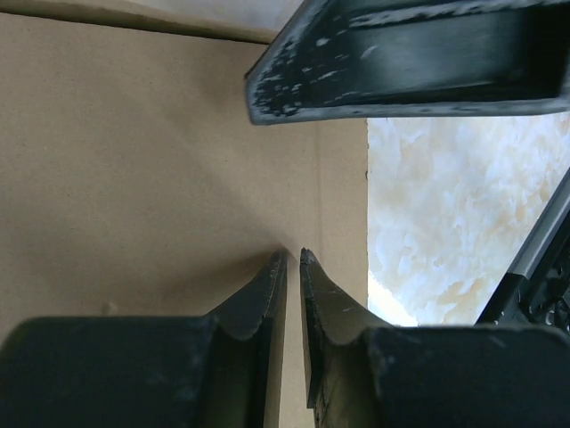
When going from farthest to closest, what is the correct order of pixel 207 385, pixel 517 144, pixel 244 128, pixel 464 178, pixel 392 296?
pixel 517 144, pixel 464 178, pixel 392 296, pixel 244 128, pixel 207 385

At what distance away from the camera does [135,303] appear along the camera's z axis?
5.08 inches

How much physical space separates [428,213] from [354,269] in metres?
0.091

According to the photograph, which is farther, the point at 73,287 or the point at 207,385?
the point at 73,287

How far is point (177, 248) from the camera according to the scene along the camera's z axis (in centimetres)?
13.3

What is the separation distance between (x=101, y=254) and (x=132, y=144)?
40 millimetres

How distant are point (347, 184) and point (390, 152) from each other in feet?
0.212

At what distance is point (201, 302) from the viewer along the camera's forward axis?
0.463 feet

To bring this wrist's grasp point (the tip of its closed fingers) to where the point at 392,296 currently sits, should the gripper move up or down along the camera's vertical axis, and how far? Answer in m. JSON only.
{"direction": "down", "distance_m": 0.035}

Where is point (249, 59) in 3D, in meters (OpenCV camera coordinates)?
(-0.016, -0.063, 0.141)

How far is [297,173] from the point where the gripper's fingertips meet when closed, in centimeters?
3.8

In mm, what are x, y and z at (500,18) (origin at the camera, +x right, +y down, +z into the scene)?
(50, -46, 81)

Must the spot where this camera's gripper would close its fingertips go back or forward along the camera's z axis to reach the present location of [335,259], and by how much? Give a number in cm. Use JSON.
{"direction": "forward", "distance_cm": 2.0}

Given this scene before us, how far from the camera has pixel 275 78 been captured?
3.68 inches

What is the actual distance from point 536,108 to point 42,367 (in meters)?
0.105

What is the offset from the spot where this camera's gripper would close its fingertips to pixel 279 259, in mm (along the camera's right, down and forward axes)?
(-5, -2, -14)

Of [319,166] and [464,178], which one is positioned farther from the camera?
[464,178]

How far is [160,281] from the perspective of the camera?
132mm

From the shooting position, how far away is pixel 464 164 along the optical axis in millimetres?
250

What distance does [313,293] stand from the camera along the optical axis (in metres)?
0.097

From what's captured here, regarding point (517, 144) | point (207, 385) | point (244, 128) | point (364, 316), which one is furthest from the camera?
point (517, 144)

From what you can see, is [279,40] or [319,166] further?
[319,166]

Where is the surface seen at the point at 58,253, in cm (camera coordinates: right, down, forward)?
(-7.8, 1.3, 11.6)

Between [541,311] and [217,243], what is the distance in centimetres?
30.7

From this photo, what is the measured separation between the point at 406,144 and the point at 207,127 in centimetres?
13.9

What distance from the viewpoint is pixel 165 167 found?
0.129 m

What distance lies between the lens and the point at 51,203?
0.114m
